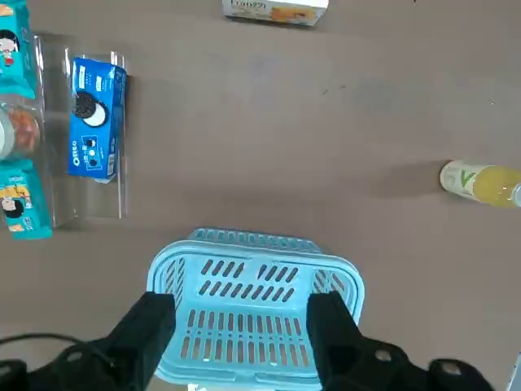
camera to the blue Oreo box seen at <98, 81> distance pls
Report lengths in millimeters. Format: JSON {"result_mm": 465}
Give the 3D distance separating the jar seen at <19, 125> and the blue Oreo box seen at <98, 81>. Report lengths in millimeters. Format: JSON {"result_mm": 122}
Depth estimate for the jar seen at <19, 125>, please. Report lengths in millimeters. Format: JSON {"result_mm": 417}
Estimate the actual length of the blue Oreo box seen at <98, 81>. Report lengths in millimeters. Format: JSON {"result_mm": 173}
